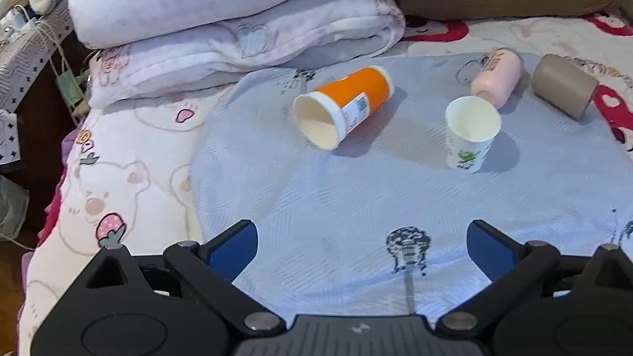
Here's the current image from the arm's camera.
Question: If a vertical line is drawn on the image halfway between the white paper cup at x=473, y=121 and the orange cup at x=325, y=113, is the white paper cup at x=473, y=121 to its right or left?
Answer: right

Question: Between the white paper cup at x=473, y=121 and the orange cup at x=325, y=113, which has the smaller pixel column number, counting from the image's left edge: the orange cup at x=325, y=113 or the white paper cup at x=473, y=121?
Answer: the orange cup

